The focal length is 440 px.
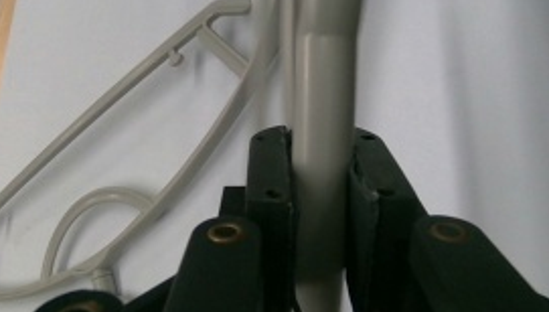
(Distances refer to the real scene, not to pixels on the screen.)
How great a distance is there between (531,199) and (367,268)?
121mm

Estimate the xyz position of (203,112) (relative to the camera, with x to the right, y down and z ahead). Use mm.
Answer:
(-44, -27, 273)

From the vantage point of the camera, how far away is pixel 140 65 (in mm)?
284

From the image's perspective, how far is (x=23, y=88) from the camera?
40.4 cm

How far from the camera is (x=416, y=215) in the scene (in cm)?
7.9

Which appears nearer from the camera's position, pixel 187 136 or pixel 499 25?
pixel 499 25

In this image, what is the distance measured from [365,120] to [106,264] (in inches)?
7.49

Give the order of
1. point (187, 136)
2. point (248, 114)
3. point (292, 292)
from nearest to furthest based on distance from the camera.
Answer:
point (292, 292), point (248, 114), point (187, 136)

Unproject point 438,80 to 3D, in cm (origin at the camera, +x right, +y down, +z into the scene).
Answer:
(7.4, -3.4, 19.8)

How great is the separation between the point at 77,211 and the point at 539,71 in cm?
28.4

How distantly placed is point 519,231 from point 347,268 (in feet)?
0.363

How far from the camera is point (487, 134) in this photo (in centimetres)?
18.3

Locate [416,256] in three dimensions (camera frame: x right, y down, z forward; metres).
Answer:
(0.023, 0.016, 0.071)

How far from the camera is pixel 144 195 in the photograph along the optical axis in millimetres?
284

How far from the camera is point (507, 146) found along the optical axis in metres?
0.178

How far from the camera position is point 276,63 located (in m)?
0.248

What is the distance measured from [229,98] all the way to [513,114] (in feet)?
0.465

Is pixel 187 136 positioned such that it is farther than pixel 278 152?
Yes

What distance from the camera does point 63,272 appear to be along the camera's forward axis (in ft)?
0.992

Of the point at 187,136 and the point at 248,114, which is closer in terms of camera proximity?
the point at 248,114

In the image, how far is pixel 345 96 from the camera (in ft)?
0.293

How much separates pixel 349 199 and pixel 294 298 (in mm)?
23

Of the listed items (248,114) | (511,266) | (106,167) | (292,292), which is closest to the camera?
(511,266)
